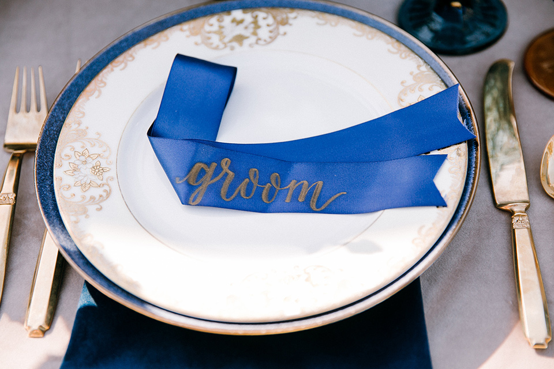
Query: The gold fork at pixel (45, 282) closer than 470 millimetres to the lens? Write 1 for yes and 0 for no.
Result: 1
Query: Compute the depth of the blue satin ribbon at pixel (304, 161) in camera coordinates. No need to be exact. Tell me briefly.
Result: 312 millimetres from the camera.
Query: How far away from the viewer does the gold knife at pixel (513, 198) sit? No need to be exact. Tell me briefly.
Result: 315 millimetres or so.
